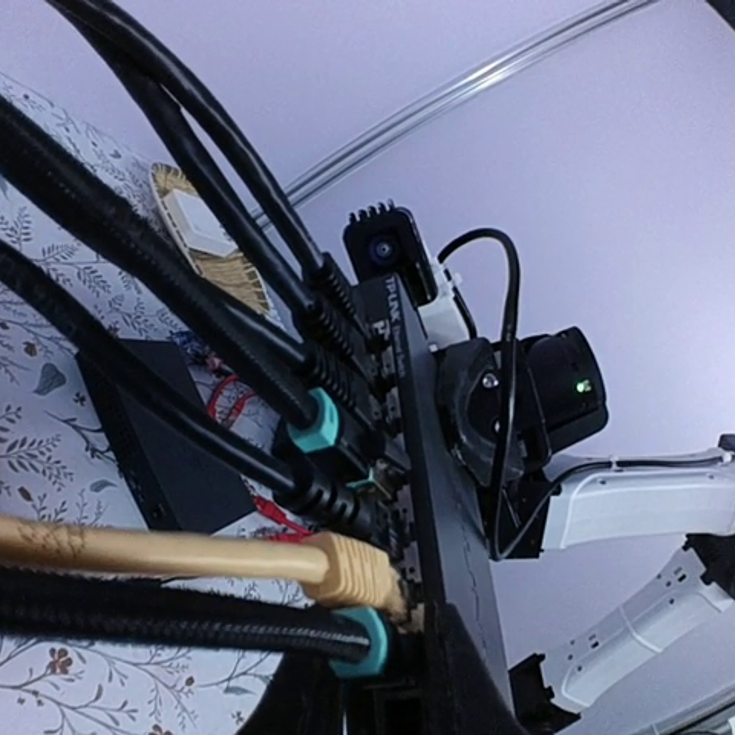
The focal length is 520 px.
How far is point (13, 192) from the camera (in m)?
0.34
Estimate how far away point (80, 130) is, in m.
0.48
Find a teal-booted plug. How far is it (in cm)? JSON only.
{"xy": [317, 437], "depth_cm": 9.7}
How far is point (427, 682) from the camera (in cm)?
6.4
